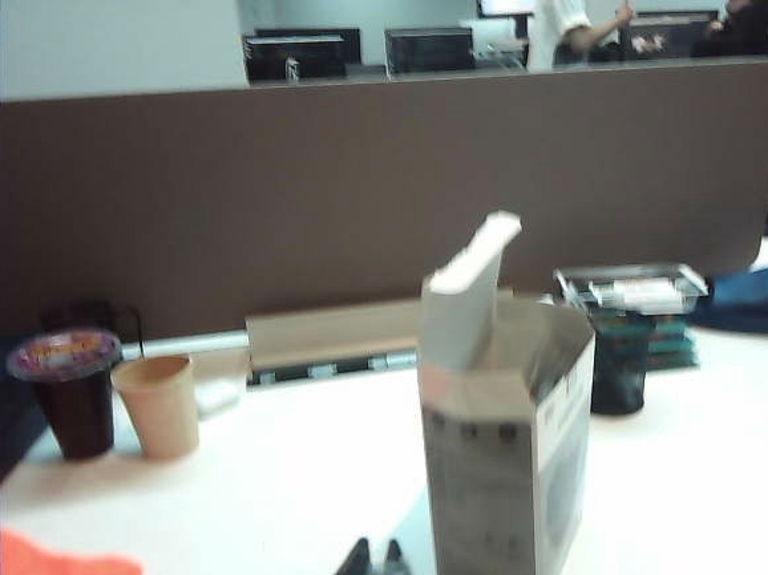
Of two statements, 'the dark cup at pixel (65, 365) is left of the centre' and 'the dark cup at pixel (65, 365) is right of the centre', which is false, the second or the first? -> the second
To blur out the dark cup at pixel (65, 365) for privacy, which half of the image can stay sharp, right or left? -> right
